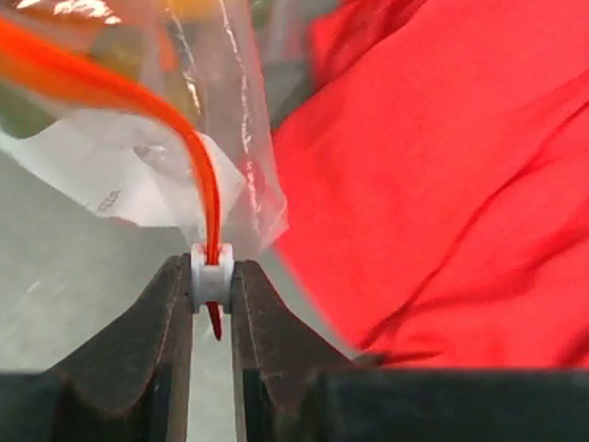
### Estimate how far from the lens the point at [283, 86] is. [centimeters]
30

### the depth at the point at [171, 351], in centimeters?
9

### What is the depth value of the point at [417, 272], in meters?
0.31

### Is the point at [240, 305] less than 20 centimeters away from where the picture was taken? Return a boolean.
true

